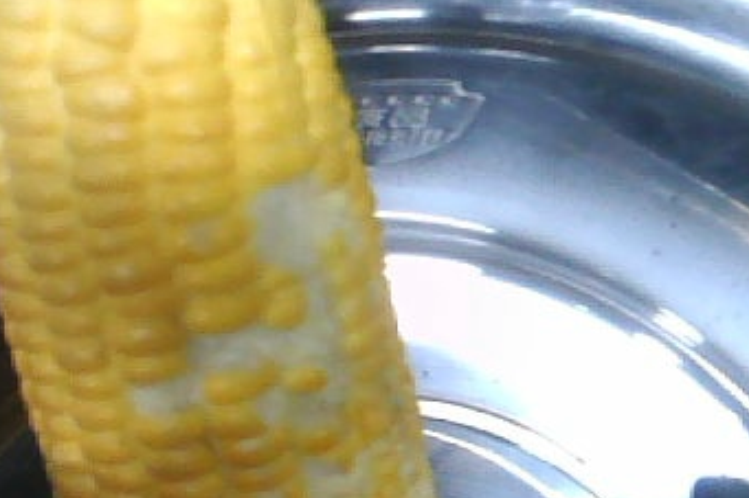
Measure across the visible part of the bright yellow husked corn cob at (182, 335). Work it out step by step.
Physical span: about 4.2 cm
Opposite edges: (17, 370), (385, 292)
Span in pixels = sqrt((385 - 17)^2 + (370 - 292)^2) = 376 px
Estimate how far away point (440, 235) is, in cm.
20.5
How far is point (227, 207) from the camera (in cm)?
10.6
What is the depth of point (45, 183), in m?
0.11
